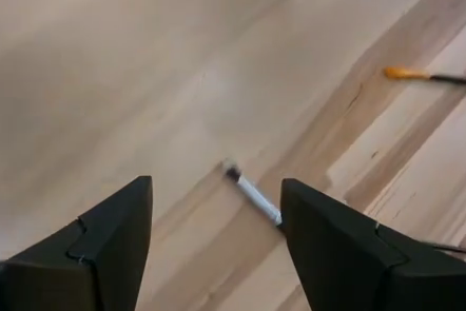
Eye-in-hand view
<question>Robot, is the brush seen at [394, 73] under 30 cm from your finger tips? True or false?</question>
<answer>True.</answer>
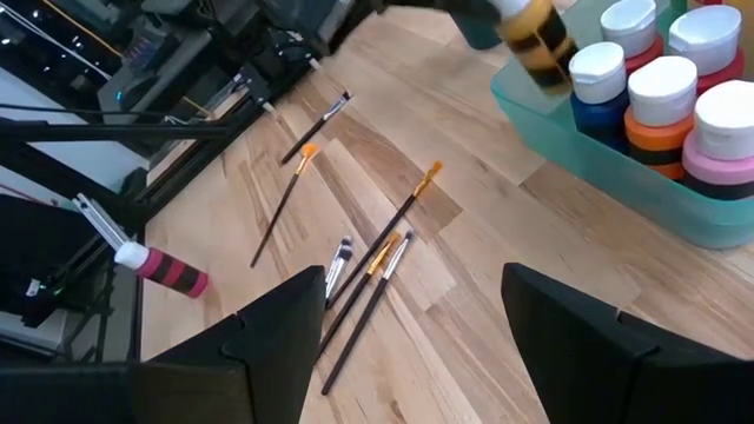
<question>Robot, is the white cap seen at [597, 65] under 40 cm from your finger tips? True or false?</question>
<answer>True.</answer>
